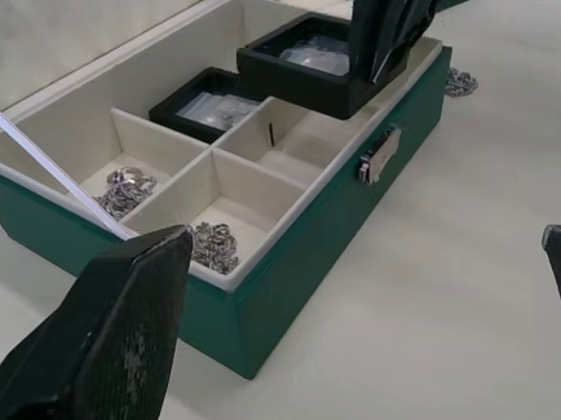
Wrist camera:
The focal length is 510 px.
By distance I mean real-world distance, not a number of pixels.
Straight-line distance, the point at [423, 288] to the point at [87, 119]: 20.5 centimetres.
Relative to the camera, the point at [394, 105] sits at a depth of 25.7 centimetres.
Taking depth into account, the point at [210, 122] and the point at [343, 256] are 12.9 centimetres apart.
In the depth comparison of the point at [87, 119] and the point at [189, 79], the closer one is the point at [87, 119].
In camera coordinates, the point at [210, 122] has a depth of 32.9 centimetres.
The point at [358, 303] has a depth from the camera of 24.5 centimetres.
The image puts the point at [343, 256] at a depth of 26.4 centimetres.
